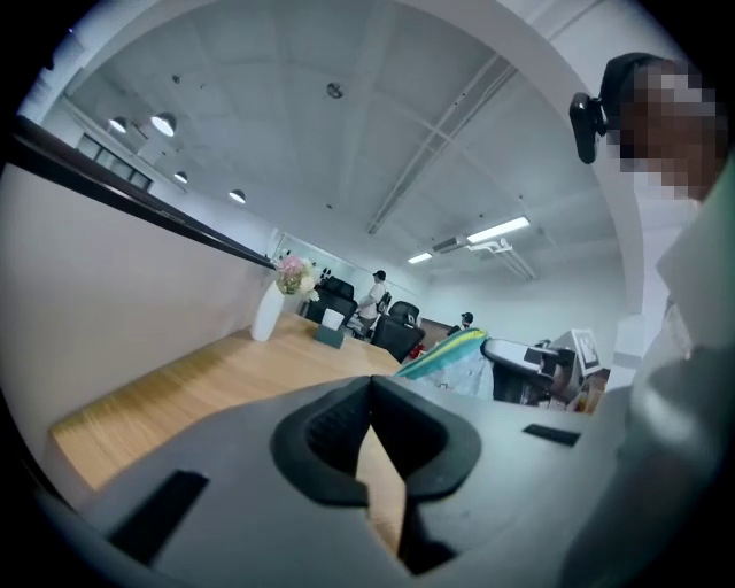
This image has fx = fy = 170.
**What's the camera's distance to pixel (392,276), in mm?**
~5615 millimeters

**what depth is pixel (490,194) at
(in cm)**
~224.5 centimeters

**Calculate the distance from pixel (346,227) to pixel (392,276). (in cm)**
~216.0 centimeters

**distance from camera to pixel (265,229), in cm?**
~464.2 centimeters

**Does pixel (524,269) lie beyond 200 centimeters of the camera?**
Yes

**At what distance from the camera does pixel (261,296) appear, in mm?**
~588 millimeters

